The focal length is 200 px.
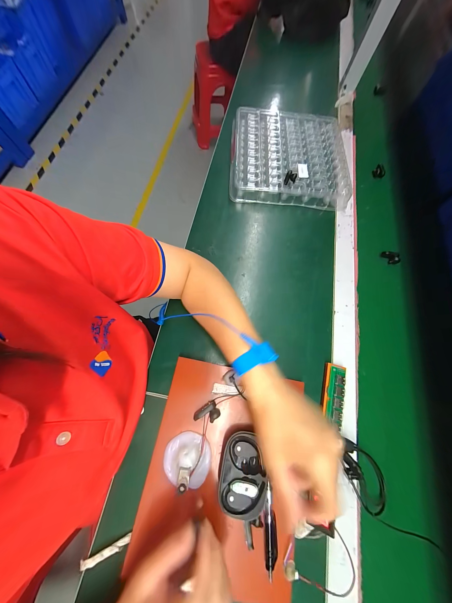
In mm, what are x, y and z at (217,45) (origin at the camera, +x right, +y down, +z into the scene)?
(-44, -1354, 1055)

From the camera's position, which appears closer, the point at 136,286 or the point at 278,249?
the point at 136,286

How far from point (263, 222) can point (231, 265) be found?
12.6 cm

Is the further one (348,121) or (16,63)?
(16,63)

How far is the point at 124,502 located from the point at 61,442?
0.475 feet

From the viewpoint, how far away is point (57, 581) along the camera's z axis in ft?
2.374

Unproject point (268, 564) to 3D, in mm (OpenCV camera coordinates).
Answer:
(50, 311, 235)

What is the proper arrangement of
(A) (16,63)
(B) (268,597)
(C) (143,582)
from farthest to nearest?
1. (A) (16,63)
2. (B) (268,597)
3. (C) (143,582)

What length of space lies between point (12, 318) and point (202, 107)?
1.743 meters

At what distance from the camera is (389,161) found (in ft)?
2.293

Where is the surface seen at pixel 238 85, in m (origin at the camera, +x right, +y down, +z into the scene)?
(0.055, -0.975, 0.898)

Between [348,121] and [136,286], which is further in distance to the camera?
[348,121]

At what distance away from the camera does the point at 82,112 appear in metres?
1.330

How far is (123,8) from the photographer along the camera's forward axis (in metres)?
1.357

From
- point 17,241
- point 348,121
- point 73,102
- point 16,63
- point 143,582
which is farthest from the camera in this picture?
point 73,102

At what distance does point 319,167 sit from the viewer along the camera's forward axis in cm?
45.0

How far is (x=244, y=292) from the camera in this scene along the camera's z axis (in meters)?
0.370

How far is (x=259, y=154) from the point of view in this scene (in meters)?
0.445

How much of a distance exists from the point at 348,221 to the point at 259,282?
0.254m

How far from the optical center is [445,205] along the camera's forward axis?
0.436 metres

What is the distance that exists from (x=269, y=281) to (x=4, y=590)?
0.434 m

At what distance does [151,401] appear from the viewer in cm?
30.4

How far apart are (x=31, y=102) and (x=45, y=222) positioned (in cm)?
170.0
